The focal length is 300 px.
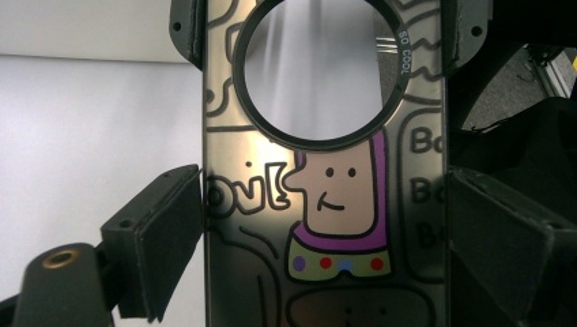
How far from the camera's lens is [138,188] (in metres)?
0.20

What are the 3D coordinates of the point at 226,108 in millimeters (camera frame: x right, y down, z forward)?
(-21, -19, 100)

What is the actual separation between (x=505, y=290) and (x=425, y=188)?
31 mm

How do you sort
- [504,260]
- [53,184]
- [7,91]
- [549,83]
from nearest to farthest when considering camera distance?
[504,260], [53,184], [7,91], [549,83]

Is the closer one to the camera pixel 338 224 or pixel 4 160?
pixel 338 224

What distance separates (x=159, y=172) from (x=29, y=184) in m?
0.09

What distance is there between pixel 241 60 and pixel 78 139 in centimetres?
19.0

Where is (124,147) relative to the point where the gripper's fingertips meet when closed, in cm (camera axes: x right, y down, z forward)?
(-13.3, -1.9, 10.7)

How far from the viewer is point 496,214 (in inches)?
2.55

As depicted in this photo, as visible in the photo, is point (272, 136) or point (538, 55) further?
point (538, 55)

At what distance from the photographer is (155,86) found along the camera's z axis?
0.25 meters

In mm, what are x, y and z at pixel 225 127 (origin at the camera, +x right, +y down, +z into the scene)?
(-22, -12, 100)

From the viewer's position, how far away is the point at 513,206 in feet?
0.20

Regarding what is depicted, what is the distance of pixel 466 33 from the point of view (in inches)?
3.23

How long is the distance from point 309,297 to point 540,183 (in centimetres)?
20.6

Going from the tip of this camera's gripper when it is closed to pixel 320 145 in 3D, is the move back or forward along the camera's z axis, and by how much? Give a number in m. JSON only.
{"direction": "back", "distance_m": 0.019}

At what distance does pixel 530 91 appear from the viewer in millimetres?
1068

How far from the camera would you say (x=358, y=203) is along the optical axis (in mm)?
94

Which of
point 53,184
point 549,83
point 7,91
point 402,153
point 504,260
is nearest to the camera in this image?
point 504,260

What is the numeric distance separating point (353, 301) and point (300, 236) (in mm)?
26

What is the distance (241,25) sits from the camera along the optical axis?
100 millimetres

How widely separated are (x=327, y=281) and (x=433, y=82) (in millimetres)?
73

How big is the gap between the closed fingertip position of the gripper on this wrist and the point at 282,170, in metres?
0.02

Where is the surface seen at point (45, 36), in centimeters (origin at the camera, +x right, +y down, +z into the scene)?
(-19.3, -10.1, 23.2)

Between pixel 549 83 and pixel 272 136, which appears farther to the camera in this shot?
pixel 549 83

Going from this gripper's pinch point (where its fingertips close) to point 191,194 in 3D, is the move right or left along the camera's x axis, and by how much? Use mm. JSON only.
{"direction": "left", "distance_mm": 38}

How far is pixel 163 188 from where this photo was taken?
79mm
